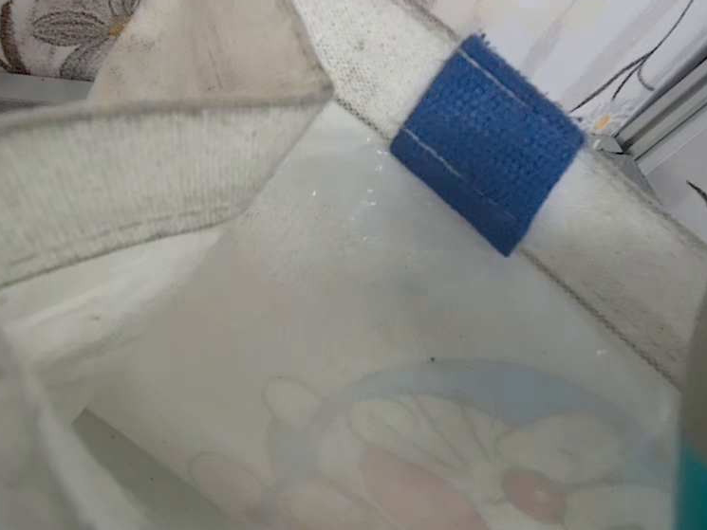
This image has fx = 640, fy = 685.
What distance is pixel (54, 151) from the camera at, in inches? 3.0 in
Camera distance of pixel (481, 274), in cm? 16.7 cm
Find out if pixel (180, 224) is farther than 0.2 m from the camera no
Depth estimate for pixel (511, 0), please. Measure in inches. 21.1 in
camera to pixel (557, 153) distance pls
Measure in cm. 14.8 cm
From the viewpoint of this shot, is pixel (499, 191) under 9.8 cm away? no
